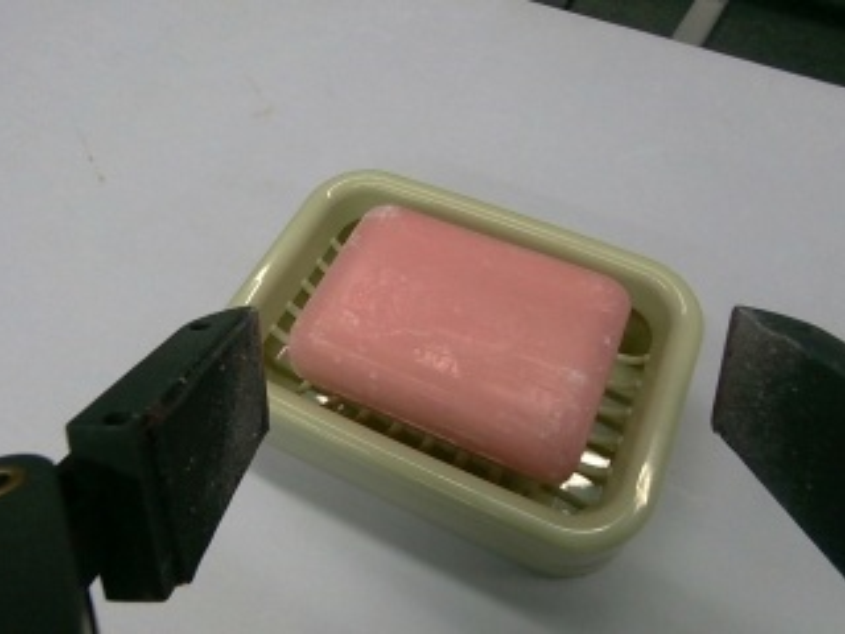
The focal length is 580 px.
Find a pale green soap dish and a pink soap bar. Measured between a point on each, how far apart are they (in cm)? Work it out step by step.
Pale green soap dish: pixel (561, 527), depth ≈ 12.9 cm
Pink soap bar: pixel (458, 328), depth ≈ 14.0 cm
Difference in the image plane ≈ 5.0 cm
Depth difference = 14.0 - 12.9 = 1.1 cm
Distance = √(difference in the image plane² + depth difference²) = √(5.0² + 1.1²) = 5.1 cm
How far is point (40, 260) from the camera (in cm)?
21.3
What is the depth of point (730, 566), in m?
0.152
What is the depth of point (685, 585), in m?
0.150
